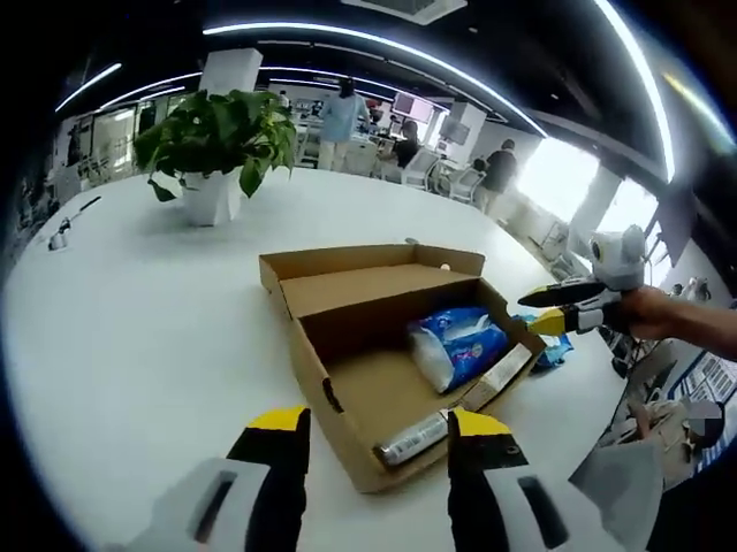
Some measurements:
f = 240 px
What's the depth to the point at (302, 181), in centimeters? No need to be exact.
Roughly 71 centimeters from the viewpoint.
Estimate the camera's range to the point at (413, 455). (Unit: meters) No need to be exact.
I'd say 0.19 meters.
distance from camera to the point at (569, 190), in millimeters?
It's about 3000 millimeters away.
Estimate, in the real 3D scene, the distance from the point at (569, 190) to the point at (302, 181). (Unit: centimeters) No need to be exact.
Straight line: 454 centimeters.
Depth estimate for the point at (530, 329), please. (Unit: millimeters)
233 millimeters.
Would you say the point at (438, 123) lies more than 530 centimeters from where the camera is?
No
